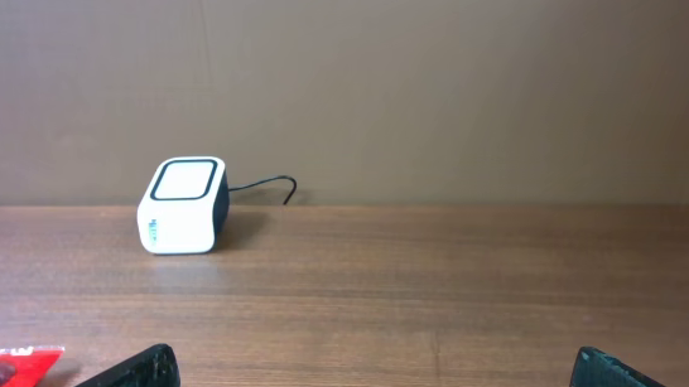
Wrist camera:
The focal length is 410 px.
The side-to-side move that centers the gripper on the red packet is 27.3 cm to the left.
Along where the gripper points, the separation between its tips and the red packet is 15.4 cm.
Per the wrist feed, pointing the jaws at the red packet needs a move down.
